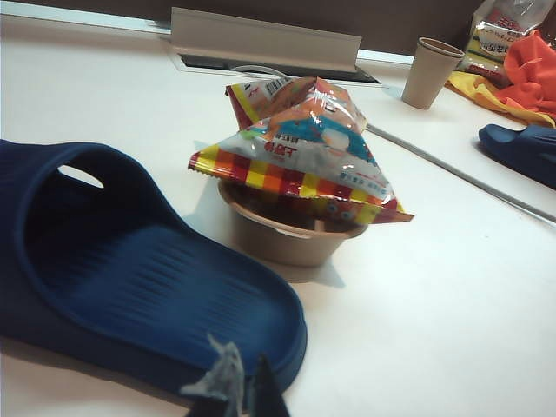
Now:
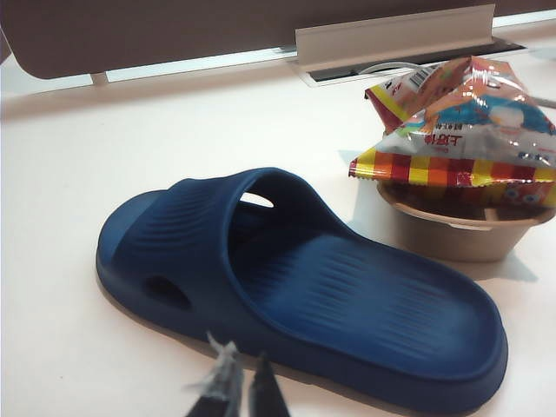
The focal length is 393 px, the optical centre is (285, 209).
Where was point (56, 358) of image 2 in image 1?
out of view
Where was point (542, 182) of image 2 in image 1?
[355, 202]
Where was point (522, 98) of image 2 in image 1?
[349, 125]
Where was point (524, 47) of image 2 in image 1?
[378, 82]
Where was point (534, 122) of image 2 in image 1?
[357, 149]
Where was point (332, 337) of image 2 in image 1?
[137, 332]
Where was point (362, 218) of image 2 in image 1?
[204, 213]
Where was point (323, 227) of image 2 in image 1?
[156, 216]
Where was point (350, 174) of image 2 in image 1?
[190, 166]
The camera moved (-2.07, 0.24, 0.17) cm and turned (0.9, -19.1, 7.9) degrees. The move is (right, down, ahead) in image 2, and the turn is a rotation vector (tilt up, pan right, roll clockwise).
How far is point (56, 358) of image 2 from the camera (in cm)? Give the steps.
Same point in image 1: out of view, so can't triangulate
Depth by eye ≈ 23.8 cm
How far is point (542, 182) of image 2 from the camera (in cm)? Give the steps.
Same point in image 1: (355, 202)
Lens distortion: small
Corrected for the turn = (355, 202) rotated by (-0.9, 19.1, -7.9) degrees = (503, 187)
Parallax in x = 503 − 542 = -39 px
Pixels from centre = 503 − 285 = 218 px
Depth = (focal length × move right − pixels from centre × move ahead) / parallax = (393 × (-2.07) − 218 × 0.17) / (-39) = (-813.51 − 37.06) / (-39) = -850.57 / (-39) = 21.8 cm
